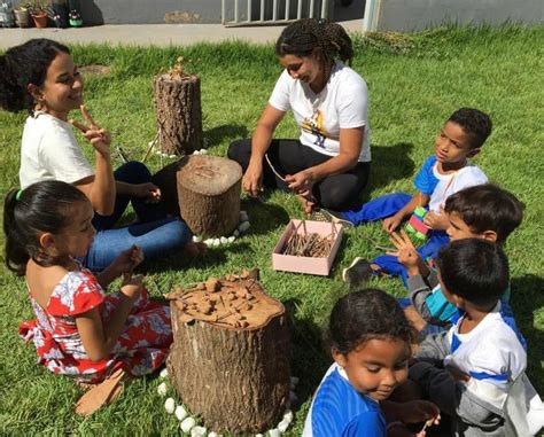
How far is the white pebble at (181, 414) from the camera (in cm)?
260.7
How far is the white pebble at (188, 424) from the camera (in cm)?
256.2
